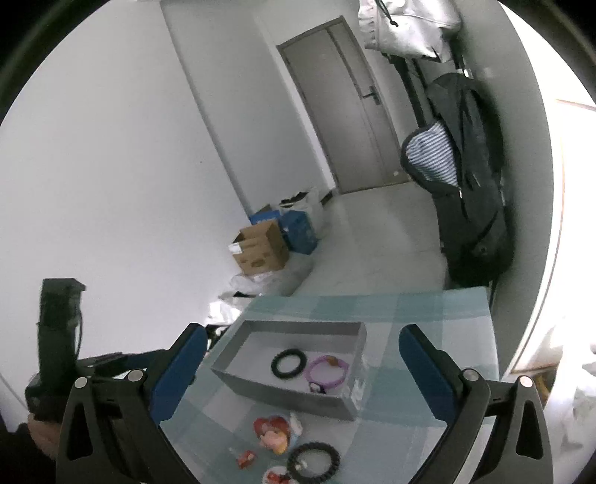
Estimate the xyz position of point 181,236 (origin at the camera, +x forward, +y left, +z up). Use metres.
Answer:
(1.061, 0.629, 0.113)

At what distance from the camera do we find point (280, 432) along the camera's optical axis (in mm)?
195

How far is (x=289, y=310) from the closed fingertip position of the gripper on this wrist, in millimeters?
297

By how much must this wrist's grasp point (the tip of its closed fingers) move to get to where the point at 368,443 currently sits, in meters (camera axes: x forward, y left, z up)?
(0.037, -0.062, -0.146)

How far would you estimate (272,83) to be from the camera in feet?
5.890

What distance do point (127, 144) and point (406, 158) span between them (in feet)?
3.893

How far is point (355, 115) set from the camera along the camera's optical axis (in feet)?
6.623

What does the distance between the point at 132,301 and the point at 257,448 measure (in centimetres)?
95.2

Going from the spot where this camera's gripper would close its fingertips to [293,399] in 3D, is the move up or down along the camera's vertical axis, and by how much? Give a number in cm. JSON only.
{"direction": "down", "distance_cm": 11.0}

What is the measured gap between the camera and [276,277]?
3.935 ft

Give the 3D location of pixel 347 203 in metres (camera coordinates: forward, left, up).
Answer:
(2.221, -0.426, 0.548)

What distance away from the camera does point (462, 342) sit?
0.707 ft

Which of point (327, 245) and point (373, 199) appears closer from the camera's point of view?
point (327, 245)

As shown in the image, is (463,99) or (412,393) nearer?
(412,393)

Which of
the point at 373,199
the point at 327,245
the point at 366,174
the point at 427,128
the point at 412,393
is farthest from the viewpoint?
the point at 366,174

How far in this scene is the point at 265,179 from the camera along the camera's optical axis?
1.660m

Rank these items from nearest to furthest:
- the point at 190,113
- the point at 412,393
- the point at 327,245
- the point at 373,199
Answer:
the point at 412,393 → the point at 190,113 → the point at 327,245 → the point at 373,199

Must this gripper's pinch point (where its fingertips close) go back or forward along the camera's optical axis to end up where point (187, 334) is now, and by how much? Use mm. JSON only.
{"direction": "back", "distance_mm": 40}

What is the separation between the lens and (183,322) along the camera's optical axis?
3.350ft

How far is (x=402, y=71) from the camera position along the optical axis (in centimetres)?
61.7

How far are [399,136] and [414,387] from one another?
2.360 meters

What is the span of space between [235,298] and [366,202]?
4.906ft

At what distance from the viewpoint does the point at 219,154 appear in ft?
4.266

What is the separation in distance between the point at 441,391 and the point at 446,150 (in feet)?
1.486

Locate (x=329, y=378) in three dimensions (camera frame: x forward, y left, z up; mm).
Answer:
(257, -31, -148)

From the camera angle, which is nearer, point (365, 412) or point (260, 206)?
point (365, 412)

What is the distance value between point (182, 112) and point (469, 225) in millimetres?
1465
